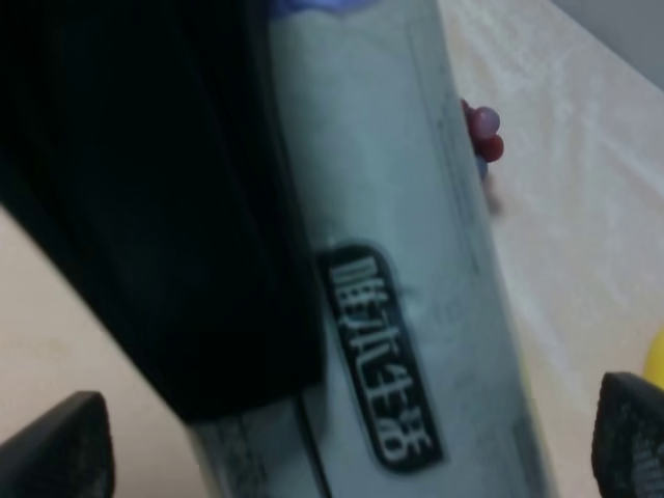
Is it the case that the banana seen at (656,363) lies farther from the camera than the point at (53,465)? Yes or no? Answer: yes
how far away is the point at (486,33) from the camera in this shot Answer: The camera is 47.0 cm from the point at (486,33).
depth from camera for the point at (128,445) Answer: That's 31.1 cm.
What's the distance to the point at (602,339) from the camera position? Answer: Close to 36.8 cm.
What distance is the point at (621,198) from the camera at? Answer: Looks like 41.8 cm.
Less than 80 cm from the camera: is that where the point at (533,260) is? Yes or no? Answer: yes
